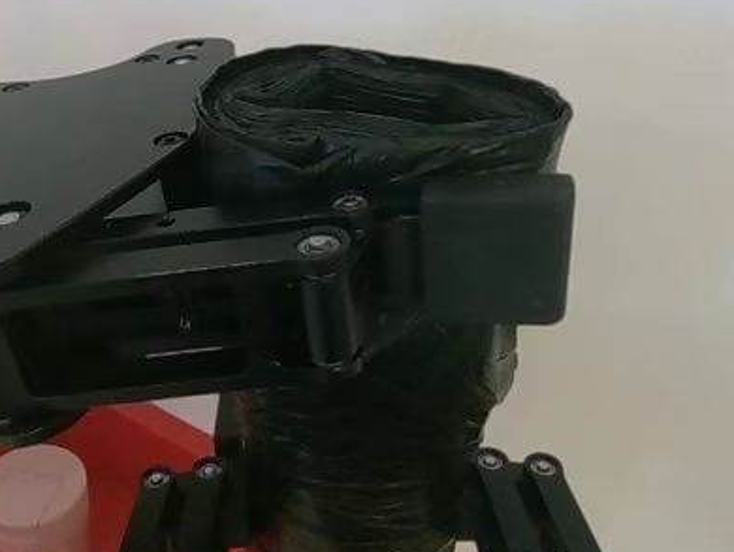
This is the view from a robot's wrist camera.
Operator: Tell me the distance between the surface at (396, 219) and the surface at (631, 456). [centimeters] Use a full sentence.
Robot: The estimated distance from the surface at (631, 456) to the surface at (396, 219) is 23.1 cm.
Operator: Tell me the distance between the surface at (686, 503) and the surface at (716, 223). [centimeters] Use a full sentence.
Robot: The estimated distance from the surface at (716, 223) to the surface at (686, 503) is 11.5 cm.
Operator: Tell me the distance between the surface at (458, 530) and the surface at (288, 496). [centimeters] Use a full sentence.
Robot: The estimated distance from the surface at (288, 496) to the surface at (458, 530) is 3.6 cm.
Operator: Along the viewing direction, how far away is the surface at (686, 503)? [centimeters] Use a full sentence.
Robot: The camera sees the surface at (686, 503) at a depth of 29.4 cm.
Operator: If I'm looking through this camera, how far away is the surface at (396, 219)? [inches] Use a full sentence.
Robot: The range from the camera to the surface at (396, 219) is 4.0 in.
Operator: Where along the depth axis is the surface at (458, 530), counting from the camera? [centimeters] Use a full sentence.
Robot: The surface at (458, 530) sits 15.1 cm from the camera.
